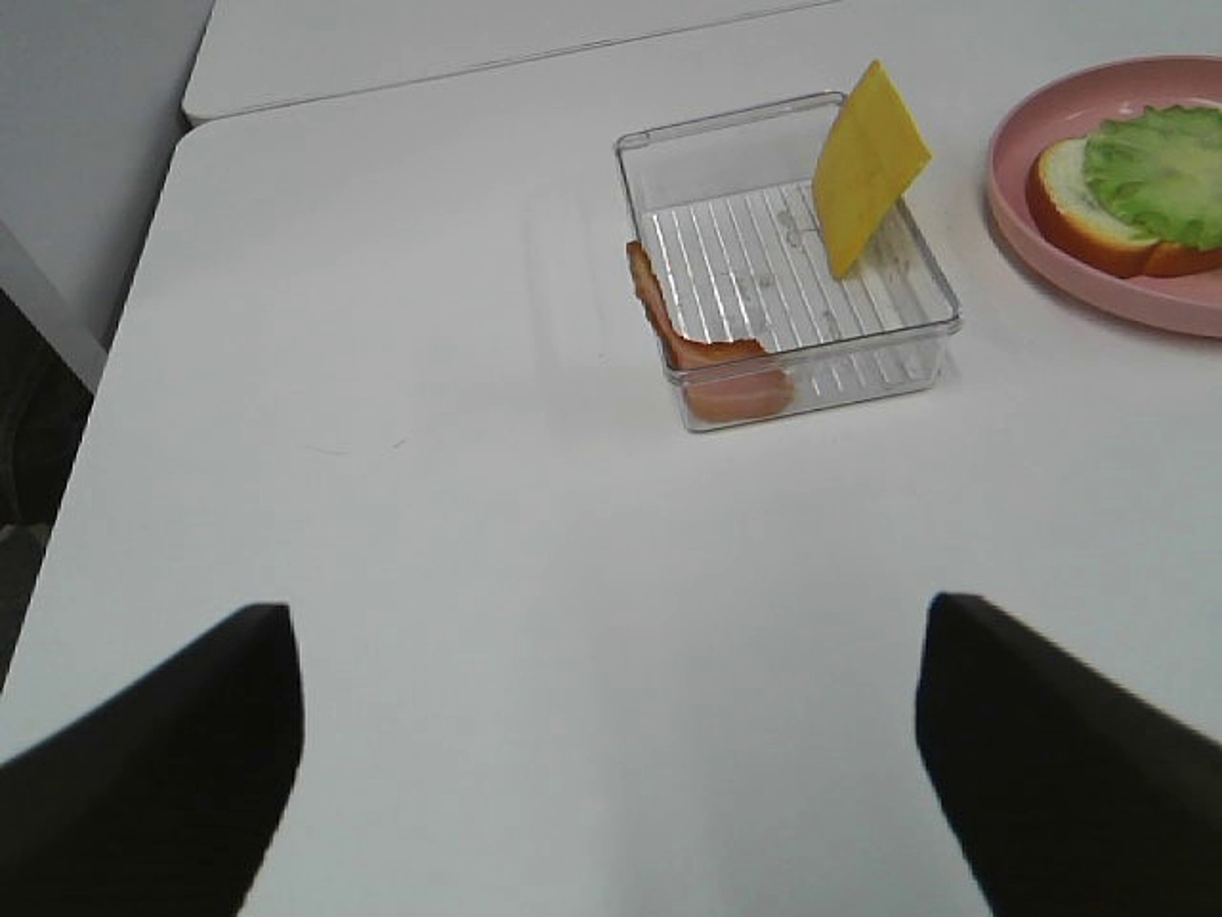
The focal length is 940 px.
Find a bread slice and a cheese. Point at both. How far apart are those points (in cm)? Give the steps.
Bread slice: pixel (1066, 211), depth ~ 47.6 cm
Cheese: pixel (871, 157), depth ~ 48.3 cm
Difference in the image plane ~ 10.0 cm
Depth difference = 48.3 - 47.6 = 0.7 cm
Distance = sqrt(difference in the image plane**2 + depth difference**2) = sqrt(10.0**2 + 0.7**2) = 10.0 cm
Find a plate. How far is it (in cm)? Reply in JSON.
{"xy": [1072, 106], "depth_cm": 54.2}
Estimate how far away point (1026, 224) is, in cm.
49.8
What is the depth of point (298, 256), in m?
0.58
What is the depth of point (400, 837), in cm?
34.9
